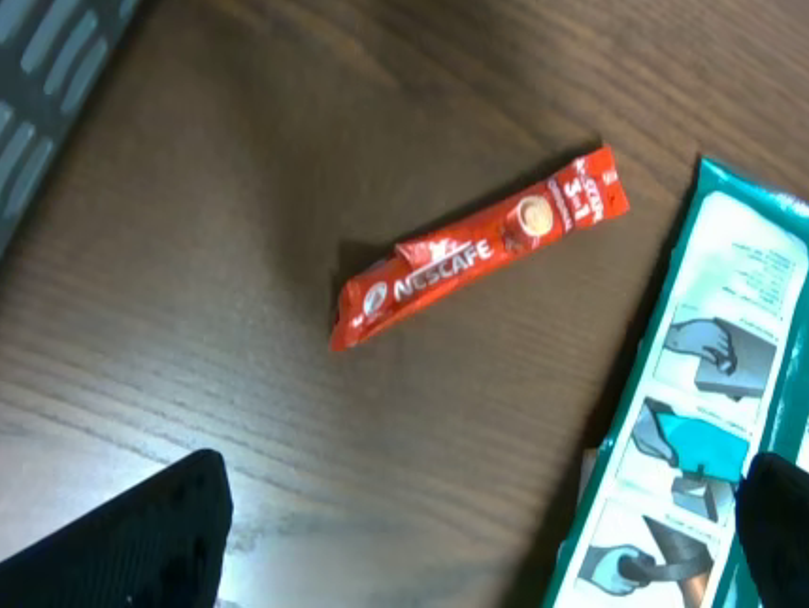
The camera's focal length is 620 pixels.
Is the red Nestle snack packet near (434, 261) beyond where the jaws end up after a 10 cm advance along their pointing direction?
yes
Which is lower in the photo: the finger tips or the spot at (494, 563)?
the spot at (494, 563)
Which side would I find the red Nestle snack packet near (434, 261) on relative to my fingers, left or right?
left
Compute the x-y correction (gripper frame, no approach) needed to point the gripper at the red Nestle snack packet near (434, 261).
1.9 cm left; 4.1 cm down
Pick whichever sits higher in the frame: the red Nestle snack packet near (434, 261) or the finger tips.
the red Nestle snack packet near (434, 261)
